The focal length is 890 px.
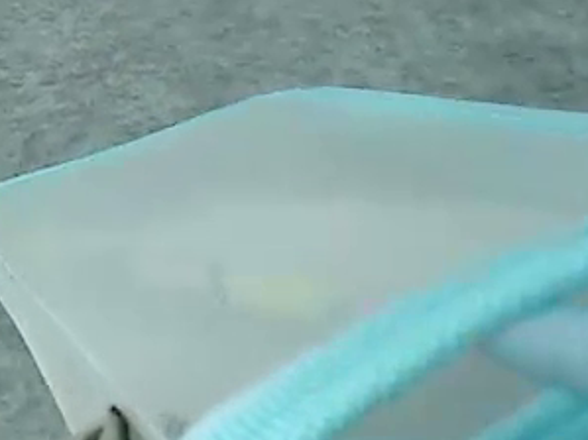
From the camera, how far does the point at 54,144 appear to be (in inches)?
12.78

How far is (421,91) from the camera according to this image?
1.058 feet

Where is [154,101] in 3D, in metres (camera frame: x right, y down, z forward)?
(-0.053, -0.045, 0.336)

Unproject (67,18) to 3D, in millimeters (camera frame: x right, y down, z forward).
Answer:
(-98, -87, 385)

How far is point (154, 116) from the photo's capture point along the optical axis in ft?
1.08

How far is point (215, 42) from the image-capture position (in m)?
0.36

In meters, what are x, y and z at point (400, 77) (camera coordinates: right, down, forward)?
(0.038, -0.051, 0.330)

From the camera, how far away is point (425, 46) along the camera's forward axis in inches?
13.47

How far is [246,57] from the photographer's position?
349mm

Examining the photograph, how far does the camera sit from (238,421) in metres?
0.10

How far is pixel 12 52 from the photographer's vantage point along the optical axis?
0.37m

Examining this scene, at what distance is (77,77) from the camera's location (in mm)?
353
